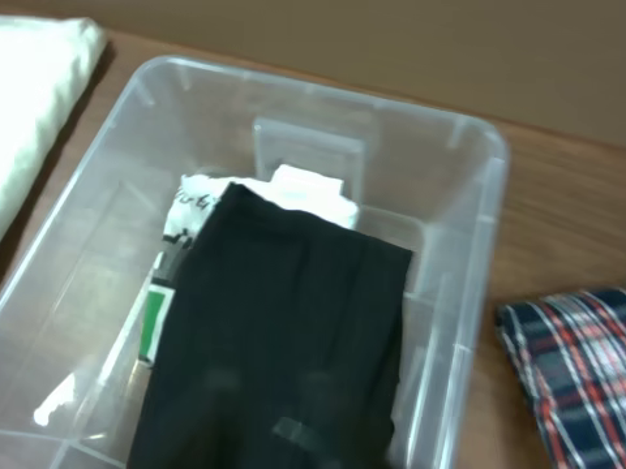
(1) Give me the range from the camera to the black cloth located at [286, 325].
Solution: 28.5 centimetres
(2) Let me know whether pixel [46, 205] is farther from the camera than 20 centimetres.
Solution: Yes
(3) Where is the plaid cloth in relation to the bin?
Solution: Next to it, on the right
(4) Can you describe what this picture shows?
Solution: A clear bin holding a folded black cloth and a white item with dark markings sits on a brown wood-look surface, with a plaid cloth to its right and a pale cloth-like item to its left.
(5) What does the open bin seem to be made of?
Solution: It seems to be made of clear plastic.
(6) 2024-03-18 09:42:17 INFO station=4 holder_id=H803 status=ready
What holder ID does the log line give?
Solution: H803
